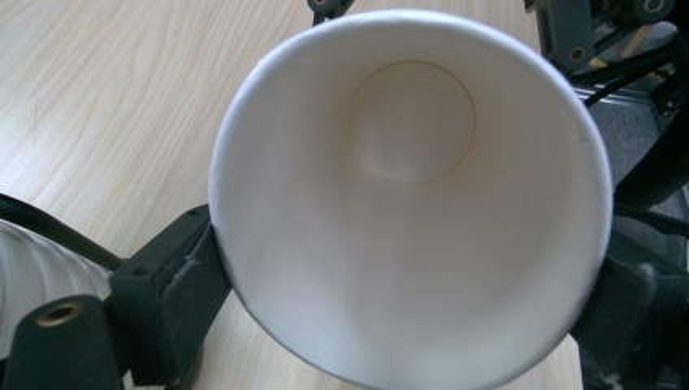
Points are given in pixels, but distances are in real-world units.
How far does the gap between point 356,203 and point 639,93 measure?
1.88 metres

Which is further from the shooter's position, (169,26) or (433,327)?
(169,26)

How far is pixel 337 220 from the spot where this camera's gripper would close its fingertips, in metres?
0.01

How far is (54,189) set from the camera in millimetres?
245

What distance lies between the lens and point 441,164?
0.426ft

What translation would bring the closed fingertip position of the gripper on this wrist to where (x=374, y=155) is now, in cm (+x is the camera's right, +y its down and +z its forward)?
(0.1, -2.2, 1.8)

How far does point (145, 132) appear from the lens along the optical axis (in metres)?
0.27

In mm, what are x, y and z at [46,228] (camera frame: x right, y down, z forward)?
(-100, 11, 117)

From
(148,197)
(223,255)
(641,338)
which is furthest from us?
(148,197)

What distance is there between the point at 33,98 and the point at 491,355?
14.39 inches

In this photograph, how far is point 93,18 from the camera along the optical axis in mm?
330

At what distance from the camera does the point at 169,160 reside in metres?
0.26

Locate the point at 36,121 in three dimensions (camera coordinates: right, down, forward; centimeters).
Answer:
(-23.9, -5.7, 27.1)

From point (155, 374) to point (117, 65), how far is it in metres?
0.32

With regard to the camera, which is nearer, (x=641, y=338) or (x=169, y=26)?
(x=641, y=338)

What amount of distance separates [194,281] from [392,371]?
2.12 inches

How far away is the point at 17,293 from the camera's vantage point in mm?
100

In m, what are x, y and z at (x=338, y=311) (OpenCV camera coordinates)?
(-0.002, 0.032, 0.098)

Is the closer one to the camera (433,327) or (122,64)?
(433,327)

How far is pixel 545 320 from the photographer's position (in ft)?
0.25

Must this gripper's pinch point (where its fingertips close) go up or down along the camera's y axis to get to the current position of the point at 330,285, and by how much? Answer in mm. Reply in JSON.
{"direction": "down", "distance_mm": 18}

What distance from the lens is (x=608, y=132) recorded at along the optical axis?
1.35 m

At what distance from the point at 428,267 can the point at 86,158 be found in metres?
0.27

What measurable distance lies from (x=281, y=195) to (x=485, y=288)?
0.06 metres

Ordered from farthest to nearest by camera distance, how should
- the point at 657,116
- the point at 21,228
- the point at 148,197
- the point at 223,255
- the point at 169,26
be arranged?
the point at 657,116 → the point at 169,26 → the point at 148,197 → the point at 21,228 → the point at 223,255

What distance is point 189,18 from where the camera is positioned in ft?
1.11

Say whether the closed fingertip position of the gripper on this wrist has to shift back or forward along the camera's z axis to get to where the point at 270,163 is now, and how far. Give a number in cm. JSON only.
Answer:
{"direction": "back", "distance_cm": 2.3}
